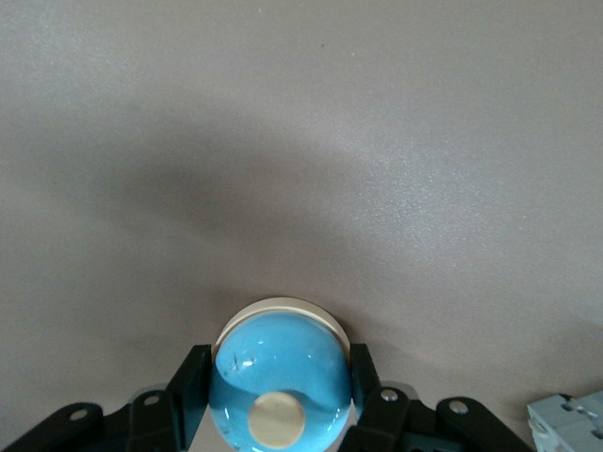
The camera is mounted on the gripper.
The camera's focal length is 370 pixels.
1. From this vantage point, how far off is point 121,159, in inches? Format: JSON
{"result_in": 6.0}
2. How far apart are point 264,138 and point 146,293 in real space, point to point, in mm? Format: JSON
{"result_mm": 84}
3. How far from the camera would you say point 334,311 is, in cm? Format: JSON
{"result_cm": 15.9}
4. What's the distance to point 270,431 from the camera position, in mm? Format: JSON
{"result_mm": 120}
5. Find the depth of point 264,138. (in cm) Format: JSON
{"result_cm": 15.1}
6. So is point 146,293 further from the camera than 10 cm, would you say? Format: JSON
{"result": true}
